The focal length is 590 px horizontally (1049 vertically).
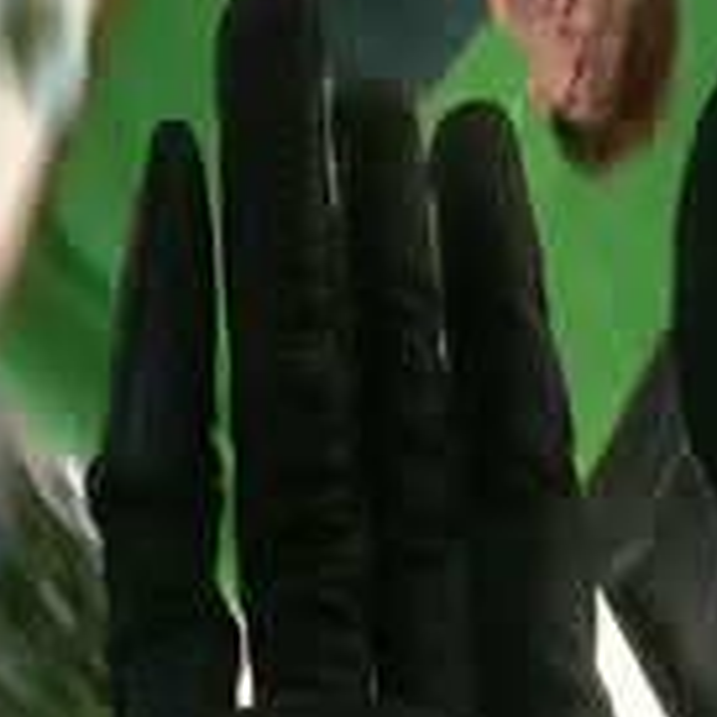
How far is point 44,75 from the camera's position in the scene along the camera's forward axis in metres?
0.312

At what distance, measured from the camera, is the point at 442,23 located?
0.915 meters

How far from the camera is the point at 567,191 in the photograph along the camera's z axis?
145.4 centimetres

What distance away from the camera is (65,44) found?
1.030 ft

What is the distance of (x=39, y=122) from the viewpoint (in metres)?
0.382

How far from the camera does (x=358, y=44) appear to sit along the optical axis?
0.908 metres

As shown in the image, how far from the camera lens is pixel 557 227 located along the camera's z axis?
1464 mm

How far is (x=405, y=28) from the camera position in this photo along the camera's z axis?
0.907m
